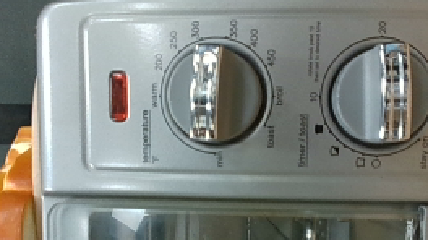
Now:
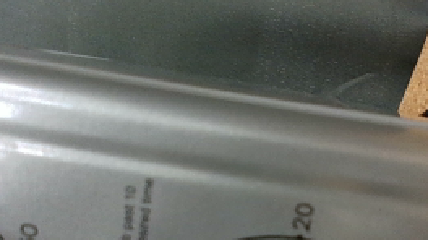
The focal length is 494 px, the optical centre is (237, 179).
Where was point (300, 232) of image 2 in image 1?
[382, 34]
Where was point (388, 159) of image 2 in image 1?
[411, 0]
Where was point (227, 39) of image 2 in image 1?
hidden
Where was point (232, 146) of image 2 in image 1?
[350, 3]
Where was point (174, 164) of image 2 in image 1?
[328, 13]
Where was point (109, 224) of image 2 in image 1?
[304, 43]
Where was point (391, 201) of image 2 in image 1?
[416, 15]
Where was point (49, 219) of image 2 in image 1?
[279, 45]
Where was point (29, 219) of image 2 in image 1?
[271, 47]
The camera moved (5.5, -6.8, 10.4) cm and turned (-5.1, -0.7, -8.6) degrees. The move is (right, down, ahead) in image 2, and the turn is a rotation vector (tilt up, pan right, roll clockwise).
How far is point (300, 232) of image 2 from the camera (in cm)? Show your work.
In image 1: (382, 34)
Lens distortion: small
Corrected for the turn = (382, 34) rotated by (5.1, 0.7, 8.6) degrees = (417, 9)
Disparity in y = 9 - 232 = -223 px
Pixels from centre = 9 - 179 = -170 px
Depth = (focal length * move down - pixels from centre * move ahead) / disparity = (494 * (-6.8) - (-170) * 10.4) / (-223) = (-3359.2 - (-1768)) / (-223) = -1591.2 / (-223) = 7.1 cm
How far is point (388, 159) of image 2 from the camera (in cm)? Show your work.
In image 1: (411, 0)
Lens distortion: small
Corrected for the turn = (411, 0) rotated by (5.1, 0.7, 8.6) degrees = (453, -22)
Disparity in y = -22 - 159 = -181 px
Pixels from centre = -22 - 179 = -201 px
Depth = (focal length * move down - pixels from centre * move ahead) / disparity = (494 * (-6.8) - (-201) * 10.4) / (-181) = (-3359.2 - (-2090.4)) / (-181) = -1268.8 / (-181) = 7.0 cm
